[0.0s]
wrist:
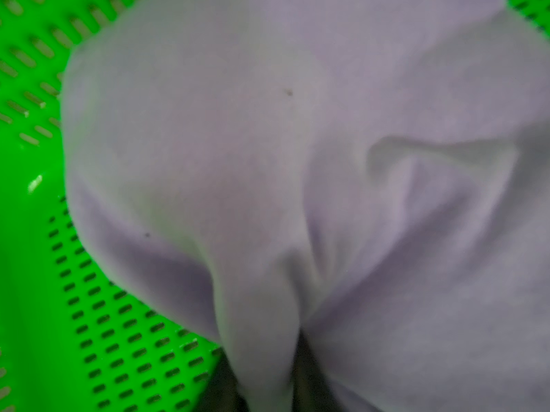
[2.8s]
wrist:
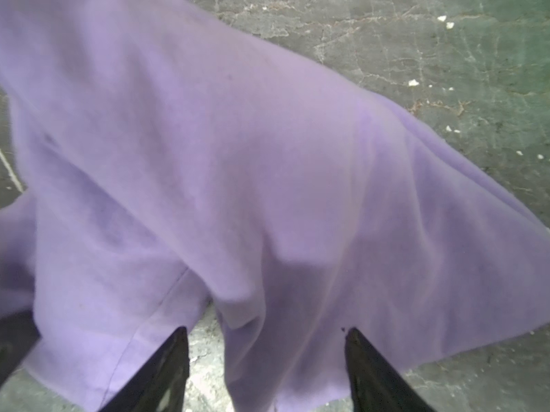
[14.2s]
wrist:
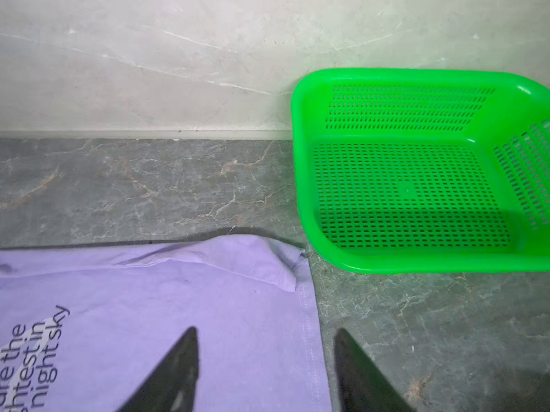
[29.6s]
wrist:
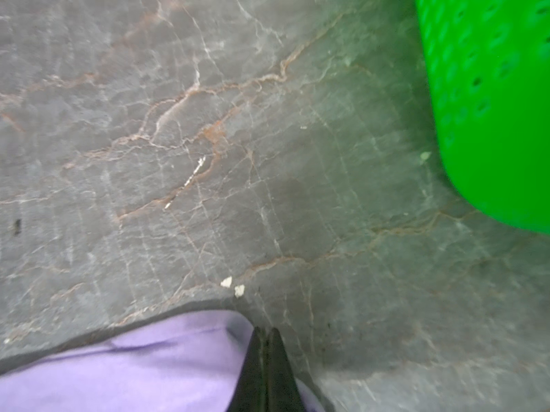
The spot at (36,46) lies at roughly 5.6 inches from the camera.
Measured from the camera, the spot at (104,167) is 5.0 inches away.
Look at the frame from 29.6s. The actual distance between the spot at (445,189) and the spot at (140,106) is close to 6.4 inches.
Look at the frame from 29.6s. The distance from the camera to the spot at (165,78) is 5.1 inches.
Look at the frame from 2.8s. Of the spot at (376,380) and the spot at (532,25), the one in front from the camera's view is the spot at (376,380).
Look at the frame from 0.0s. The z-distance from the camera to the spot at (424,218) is 3.2 inches.
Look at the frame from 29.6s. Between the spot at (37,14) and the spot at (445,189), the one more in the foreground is the spot at (445,189).
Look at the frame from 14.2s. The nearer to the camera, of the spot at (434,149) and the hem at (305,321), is the hem at (305,321).
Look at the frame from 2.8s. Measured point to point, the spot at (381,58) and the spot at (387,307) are 6.1 inches apart.
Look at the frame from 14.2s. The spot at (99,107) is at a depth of 14.0 inches.
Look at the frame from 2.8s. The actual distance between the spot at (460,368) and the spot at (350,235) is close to 3.8 inches.
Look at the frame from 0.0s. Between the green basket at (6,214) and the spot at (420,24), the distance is 7.3 inches.
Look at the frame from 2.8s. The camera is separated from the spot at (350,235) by 5.3 inches.
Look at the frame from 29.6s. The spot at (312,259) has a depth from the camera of 4.3 inches.
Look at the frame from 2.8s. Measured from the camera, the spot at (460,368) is 5.4 inches away.
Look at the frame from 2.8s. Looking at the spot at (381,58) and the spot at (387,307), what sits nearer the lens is the spot at (387,307).
